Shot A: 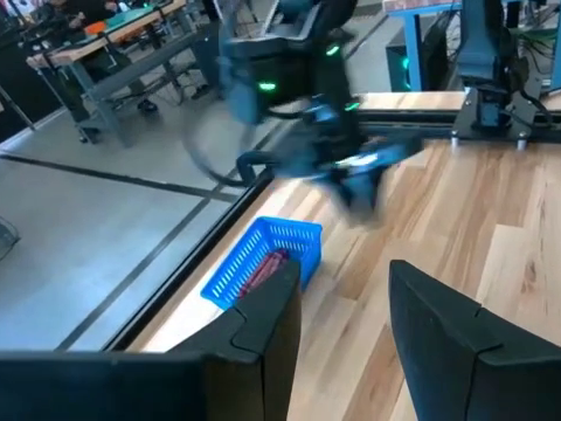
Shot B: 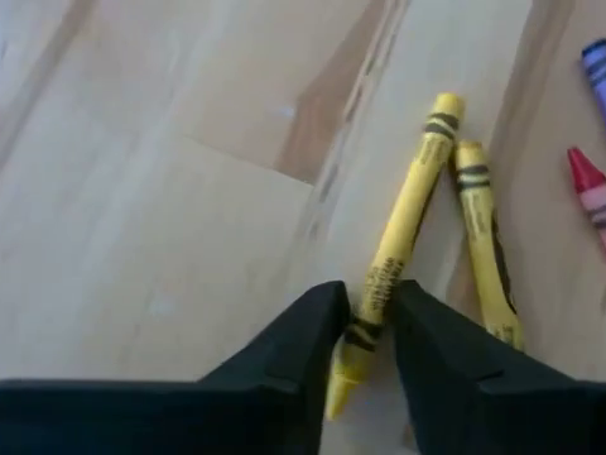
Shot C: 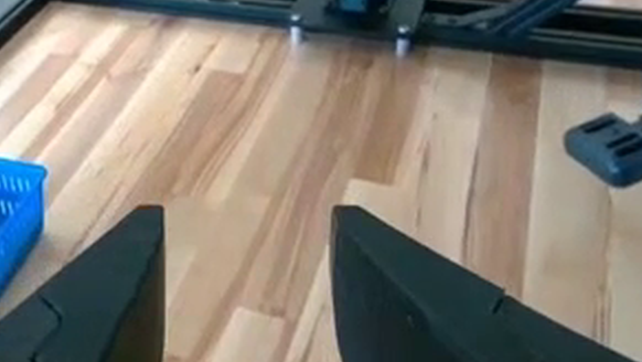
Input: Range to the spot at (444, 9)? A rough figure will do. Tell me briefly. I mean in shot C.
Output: About 0.7 metres from the camera.
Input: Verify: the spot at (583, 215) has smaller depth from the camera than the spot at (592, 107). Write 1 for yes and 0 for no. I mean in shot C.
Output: 1
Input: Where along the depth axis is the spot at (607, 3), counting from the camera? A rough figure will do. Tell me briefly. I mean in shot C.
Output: That's 0.8 metres.
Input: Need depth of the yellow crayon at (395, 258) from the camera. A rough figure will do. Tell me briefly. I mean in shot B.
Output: Estimated at 0.1 metres.
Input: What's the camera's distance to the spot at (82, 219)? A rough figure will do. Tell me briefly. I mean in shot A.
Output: That's 2.8 metres.
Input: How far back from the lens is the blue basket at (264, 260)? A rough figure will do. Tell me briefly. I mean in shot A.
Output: About 0.6 metres from the camera.
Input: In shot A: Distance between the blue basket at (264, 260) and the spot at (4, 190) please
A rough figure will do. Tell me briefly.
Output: Somewhere around 4.0 metres.
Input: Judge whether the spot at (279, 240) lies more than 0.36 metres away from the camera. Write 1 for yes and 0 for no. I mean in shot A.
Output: 1
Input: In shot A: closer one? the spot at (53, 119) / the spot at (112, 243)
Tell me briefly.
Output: The spot at (112, 243) is closer to the camera.
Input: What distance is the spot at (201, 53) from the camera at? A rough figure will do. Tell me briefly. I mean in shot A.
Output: Estimated at 3.6 metres.
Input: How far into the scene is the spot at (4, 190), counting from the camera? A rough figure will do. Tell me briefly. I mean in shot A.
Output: I'd say 3.7 metres.
